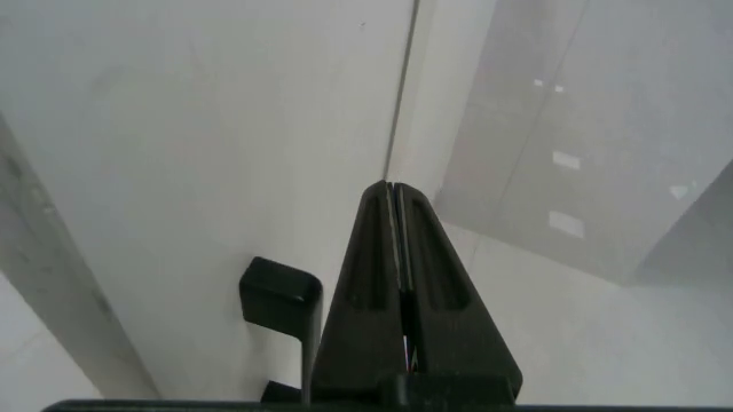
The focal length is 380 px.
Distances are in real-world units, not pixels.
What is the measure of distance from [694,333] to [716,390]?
186 millimetres

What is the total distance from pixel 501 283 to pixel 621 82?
23.59 inches

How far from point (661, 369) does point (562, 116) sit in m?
0.697

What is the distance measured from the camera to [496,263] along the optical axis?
1170 mm

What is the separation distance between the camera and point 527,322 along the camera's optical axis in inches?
39.80

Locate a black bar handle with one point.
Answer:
(280, 300)

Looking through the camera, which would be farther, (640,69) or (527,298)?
(527,298)

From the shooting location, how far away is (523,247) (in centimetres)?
115.4

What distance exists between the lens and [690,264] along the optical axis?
1.321 meters

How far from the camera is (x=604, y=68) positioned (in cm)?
82.7

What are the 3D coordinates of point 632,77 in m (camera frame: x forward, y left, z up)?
(0.815, -0.596, 0.296)

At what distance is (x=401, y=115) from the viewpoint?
0.473 meters

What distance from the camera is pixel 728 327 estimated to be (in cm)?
110.5

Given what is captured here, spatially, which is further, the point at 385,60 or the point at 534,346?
the point at 534,346

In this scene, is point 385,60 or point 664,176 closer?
point 385,60

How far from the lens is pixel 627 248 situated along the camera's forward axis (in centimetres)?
102.5

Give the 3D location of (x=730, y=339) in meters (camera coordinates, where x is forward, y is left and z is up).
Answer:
(1.072, -1.059, -0.370)

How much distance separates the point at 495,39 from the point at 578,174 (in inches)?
16.17
